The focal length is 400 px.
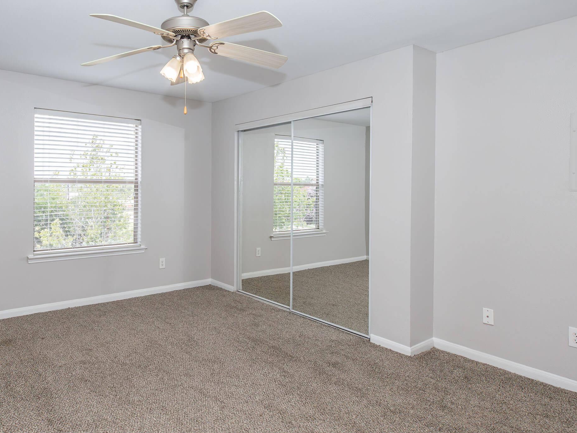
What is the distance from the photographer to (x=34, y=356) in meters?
2.92

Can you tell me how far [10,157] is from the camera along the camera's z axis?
371 centimetres

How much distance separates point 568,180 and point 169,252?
393cm

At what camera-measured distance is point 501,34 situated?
9.45ft

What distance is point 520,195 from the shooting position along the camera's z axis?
2.86 meters

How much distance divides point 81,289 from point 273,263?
207 cm

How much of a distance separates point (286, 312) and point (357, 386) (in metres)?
1.62

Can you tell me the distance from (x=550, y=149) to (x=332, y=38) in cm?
164

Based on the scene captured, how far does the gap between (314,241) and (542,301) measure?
192 centimetres

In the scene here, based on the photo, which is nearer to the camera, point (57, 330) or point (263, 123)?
point (57, 330)

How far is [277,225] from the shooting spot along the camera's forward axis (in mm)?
4296

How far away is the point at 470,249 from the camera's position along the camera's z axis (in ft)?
10.2

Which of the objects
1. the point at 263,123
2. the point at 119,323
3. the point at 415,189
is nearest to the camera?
the point at 415,189

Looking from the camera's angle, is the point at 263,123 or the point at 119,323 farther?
the point at 263,123

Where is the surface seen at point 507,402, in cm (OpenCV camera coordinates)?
(130, 110, 247)

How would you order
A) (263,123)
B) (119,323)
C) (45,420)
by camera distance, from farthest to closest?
1. (263,123)
2. (119,323)
3. (45,420)

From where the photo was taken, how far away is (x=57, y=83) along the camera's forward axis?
3.94m

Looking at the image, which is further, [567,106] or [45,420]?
[567,106]

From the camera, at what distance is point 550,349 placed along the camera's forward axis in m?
2.74

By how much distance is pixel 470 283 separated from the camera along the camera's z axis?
3.13 metres

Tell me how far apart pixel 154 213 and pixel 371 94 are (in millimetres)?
2789

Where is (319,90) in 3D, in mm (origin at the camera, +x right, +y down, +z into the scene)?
(279, -1164, 3753)

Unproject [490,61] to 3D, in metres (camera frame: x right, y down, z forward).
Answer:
(1.45, -1.11, 2.98)
